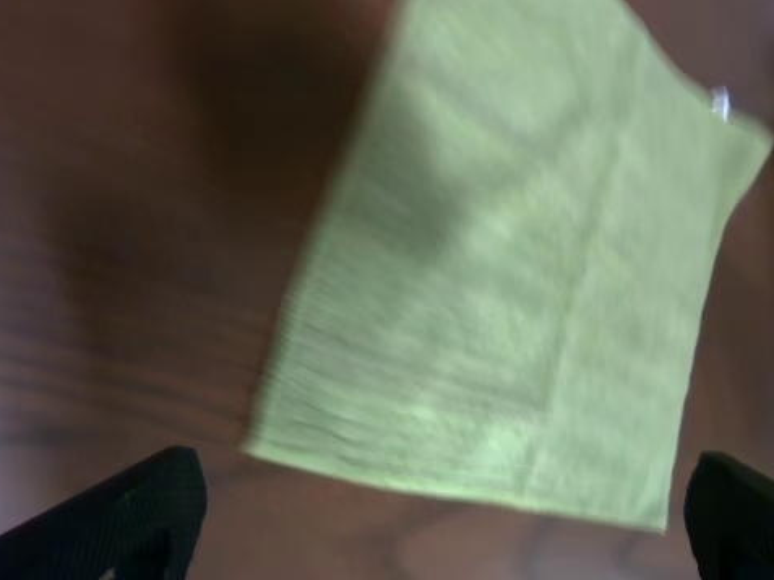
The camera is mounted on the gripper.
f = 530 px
gripper lateral delta to the cloth at (477, 379) (inches; count right as positive) = 0.7
gripper approach distance the cloth at (477, 379) (inches) = 5.7
